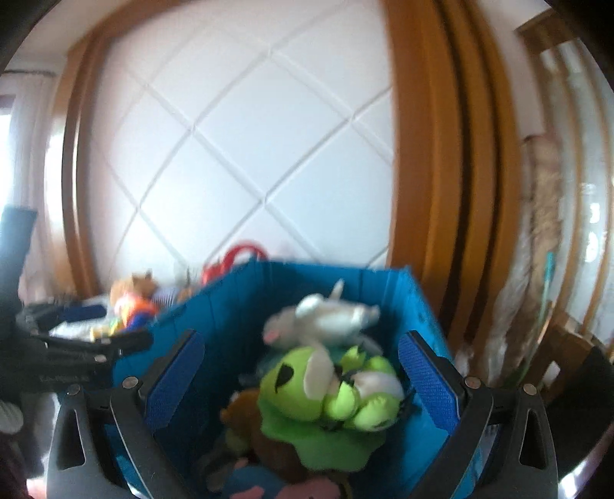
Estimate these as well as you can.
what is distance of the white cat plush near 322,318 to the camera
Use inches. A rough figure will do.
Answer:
17 inches.
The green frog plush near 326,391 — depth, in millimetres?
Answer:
283 millimetres.
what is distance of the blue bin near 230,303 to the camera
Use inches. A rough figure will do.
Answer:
19 inches.
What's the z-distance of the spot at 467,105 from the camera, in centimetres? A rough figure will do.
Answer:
50 centimetres.
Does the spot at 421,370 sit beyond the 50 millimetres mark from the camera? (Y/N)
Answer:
Y.
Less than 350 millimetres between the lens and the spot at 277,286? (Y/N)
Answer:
N.
